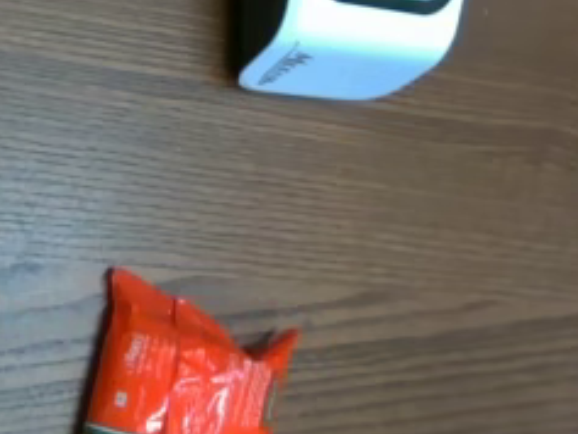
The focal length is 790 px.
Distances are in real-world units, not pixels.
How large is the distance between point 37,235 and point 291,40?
0.449 feet

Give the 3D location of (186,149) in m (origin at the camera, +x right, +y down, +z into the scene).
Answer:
(-0.049, -0.032, 0.377)

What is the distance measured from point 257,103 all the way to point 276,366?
130 millimetres

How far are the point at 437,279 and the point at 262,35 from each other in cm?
16.7

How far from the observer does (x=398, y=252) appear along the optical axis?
1.434ft

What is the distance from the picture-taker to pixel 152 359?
323 mm

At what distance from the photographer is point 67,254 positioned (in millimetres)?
339

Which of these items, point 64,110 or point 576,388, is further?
point 576,388

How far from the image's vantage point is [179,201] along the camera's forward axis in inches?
14.63

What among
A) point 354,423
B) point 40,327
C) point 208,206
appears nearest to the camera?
point 40,327

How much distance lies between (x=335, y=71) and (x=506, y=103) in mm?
144

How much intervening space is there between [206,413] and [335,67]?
0.167m

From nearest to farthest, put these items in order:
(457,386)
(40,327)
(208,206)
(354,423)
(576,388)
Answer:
(40,327) < (208,206) < (354,423) < (457,386) < (576,388)

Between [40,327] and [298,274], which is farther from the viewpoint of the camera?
[298,274]

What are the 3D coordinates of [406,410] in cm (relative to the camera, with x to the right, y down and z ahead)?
(5.9, 10.1, 42.8)

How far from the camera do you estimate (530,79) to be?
0.503 metres

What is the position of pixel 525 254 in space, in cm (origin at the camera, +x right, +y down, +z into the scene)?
(12.9, 2.2, 48.5)

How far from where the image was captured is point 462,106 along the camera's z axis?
472 mm

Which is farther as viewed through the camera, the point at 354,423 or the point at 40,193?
the point at 354,423

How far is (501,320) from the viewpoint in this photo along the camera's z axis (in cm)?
47.0

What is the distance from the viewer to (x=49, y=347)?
1.081 ft

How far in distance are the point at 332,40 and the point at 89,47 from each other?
10.7cm

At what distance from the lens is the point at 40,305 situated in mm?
329
